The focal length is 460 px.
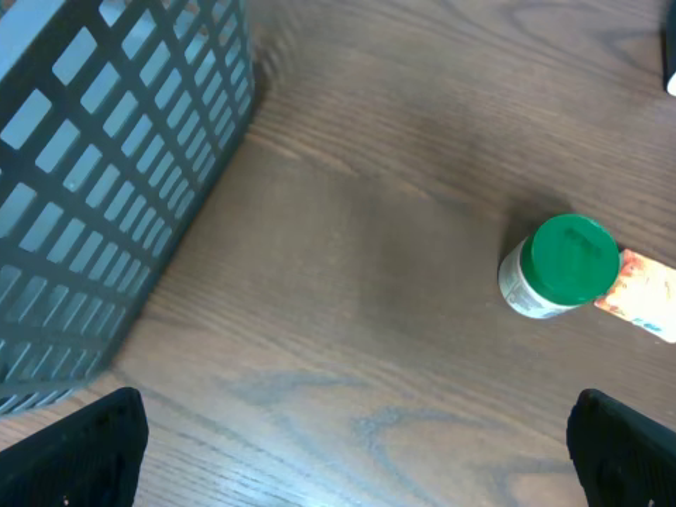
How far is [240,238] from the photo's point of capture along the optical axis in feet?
1.40

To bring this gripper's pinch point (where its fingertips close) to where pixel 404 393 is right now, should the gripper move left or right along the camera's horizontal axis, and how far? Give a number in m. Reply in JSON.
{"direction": "right", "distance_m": 0.054}

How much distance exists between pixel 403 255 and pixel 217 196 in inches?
7.23

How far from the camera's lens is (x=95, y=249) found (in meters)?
0.28

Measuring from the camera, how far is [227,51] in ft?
1.09

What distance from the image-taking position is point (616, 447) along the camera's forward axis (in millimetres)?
77

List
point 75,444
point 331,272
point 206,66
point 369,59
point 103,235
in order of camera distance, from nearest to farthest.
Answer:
point 75,444 → point 103,235 → point 206,66 → point 331,272 → point 369,59

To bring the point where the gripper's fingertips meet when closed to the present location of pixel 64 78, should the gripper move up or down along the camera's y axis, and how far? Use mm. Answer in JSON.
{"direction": "up", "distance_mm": 110}

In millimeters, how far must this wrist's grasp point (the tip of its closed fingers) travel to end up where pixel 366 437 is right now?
302

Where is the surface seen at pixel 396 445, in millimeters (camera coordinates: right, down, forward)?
(48, 157, 371)

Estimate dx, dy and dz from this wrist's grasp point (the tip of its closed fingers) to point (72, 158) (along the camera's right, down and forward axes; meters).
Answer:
(-0.133, -0.081, 0.133)

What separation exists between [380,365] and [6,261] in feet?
0.90

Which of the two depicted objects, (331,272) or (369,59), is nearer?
(331,272)

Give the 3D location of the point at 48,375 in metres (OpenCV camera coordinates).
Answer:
(-0.186, 0.078, 0.298)

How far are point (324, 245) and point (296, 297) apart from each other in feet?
0.18

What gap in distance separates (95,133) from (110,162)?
2.6cm

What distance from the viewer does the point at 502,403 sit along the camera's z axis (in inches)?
14.87

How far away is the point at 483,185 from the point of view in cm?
43.6

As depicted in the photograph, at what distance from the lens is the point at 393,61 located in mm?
481

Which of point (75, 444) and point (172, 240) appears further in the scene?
point (172, 240)

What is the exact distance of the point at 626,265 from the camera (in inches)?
14.94

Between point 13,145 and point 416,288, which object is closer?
point 13,145

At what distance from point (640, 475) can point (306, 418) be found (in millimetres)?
332

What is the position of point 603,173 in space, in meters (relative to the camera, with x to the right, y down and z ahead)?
(0.260, -0.078, 0.437)

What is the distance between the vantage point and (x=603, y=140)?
0.45 metres

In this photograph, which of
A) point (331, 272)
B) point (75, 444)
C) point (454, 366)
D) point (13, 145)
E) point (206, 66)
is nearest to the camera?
point (75, 444)

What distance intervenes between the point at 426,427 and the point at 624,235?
0.26m
